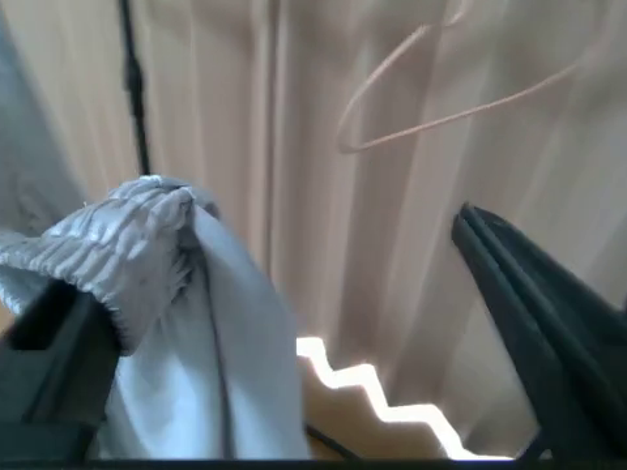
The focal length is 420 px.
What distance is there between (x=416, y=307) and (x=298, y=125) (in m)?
0.460

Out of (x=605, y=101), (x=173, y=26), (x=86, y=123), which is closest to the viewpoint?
(x=605, y=101)

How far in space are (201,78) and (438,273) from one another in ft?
2.039

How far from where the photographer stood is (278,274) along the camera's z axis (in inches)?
42.36

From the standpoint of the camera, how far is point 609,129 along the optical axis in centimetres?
62.3

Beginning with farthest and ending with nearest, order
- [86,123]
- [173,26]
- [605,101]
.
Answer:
[86,123]
[173,26]
[605,101]

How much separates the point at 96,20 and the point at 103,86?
160 mm

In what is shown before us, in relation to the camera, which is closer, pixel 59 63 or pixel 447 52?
pixel 447 52

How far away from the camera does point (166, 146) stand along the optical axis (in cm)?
103.6

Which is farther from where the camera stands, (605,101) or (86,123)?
(86,123)

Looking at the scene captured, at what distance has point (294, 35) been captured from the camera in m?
0.732

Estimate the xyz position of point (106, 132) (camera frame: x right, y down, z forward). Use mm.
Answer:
(-563, -280, 1112)

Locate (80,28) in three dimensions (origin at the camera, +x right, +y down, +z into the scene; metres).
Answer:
(-0.547, -0.489, 0.949)

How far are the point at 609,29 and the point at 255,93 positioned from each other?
21.98 inches

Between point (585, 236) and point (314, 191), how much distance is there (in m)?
0.477

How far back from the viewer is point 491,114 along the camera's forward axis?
675mm

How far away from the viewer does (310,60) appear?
0.745 metres

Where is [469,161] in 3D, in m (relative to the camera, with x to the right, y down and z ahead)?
(0.258, -0.122, 0.729)

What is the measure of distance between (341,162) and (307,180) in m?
0.088

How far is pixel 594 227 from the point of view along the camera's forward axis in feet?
2.282

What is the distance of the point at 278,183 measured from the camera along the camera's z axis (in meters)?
0.918

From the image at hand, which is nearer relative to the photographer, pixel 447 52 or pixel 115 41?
pixel 447 52

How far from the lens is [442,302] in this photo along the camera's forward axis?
0.900 m
